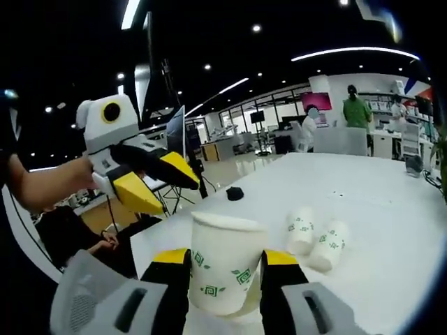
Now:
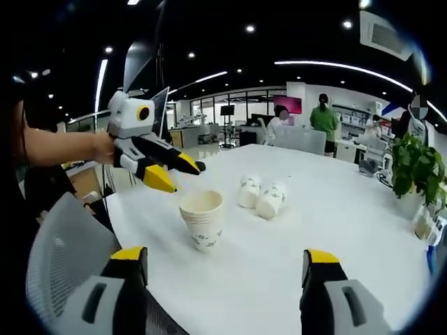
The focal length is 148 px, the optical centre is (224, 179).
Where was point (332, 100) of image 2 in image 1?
[357, 88]
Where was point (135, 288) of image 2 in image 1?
on the gripper
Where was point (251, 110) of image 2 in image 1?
[281, 113]
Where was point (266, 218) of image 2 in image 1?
[322, 271]
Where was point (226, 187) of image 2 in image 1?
[270, 223]
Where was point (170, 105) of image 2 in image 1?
[199, 119]
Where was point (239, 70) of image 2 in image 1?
[259, 74]
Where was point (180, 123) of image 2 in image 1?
[213, 136]
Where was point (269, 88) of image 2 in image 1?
[294, 88]
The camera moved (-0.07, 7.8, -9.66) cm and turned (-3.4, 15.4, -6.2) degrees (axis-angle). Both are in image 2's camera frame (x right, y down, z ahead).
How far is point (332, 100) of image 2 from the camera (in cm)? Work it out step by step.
Match in image 1: (357, 88)
Lens distortion: too large to triangulate
Estimated depth ≈ 306.0 cm
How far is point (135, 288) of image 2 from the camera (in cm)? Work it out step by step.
Match in image 1: it moves with the camera, so can't triangulate
Estimated depth ≈ 4.9 cm
